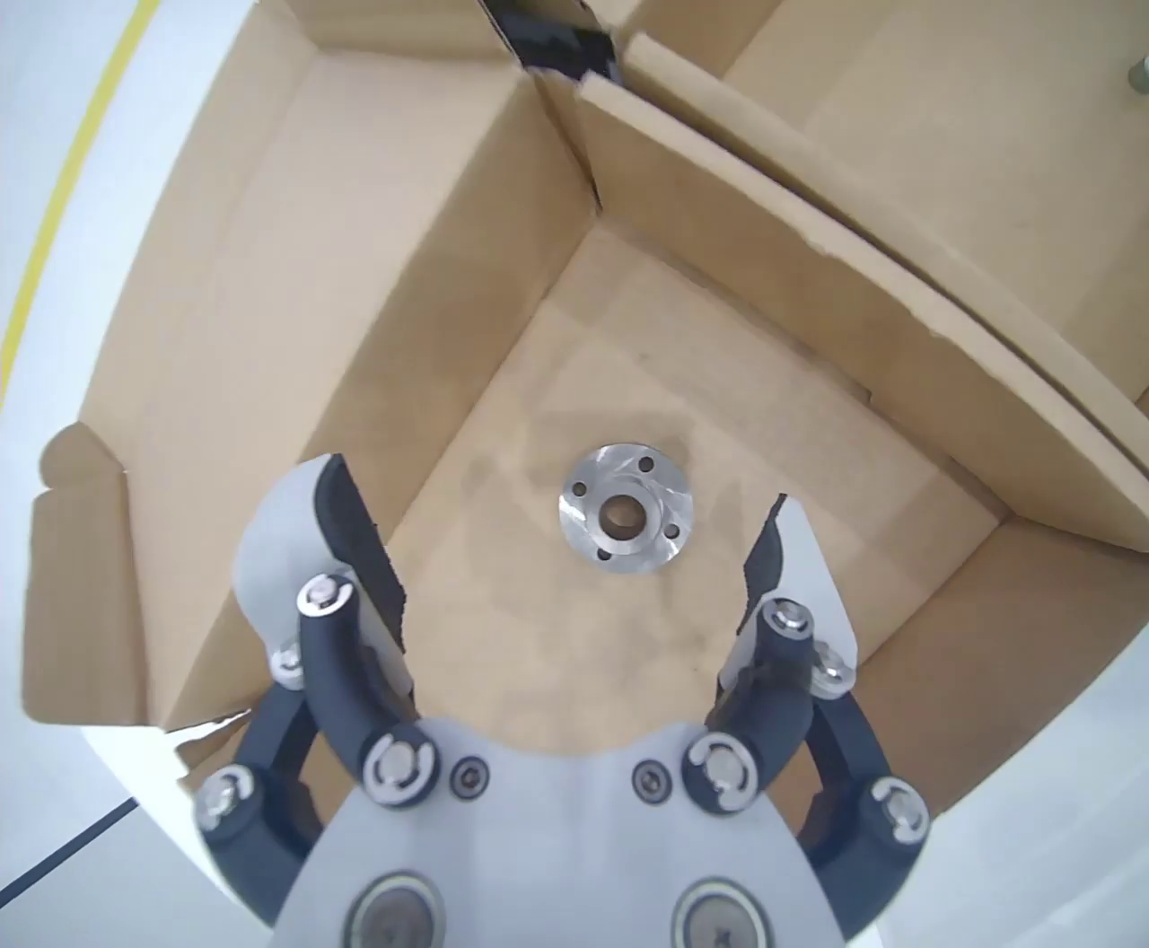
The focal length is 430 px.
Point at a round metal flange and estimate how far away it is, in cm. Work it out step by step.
Location: (624, 502)
Opposite edges: (558, 508), (692, 508)
Size in pixels = 692 - 558 = 134 px
Actual size: about 5.7 cm
Distance = focal length * actual size / size in pixels = 430 * 5.7 / 134 = 18.3 cm
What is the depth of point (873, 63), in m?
0.14
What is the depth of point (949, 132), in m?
0.14
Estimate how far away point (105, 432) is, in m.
0.30
